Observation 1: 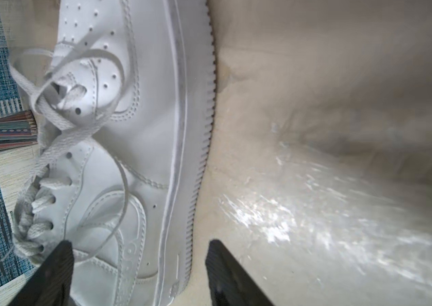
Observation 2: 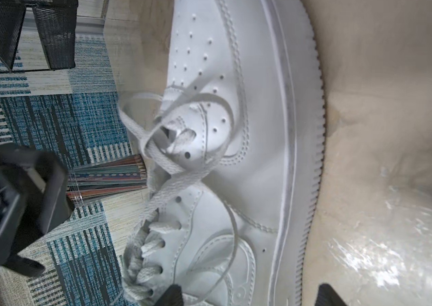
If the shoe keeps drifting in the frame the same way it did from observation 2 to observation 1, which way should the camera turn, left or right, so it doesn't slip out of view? left
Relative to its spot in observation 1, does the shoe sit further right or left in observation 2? right
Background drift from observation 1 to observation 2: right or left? right
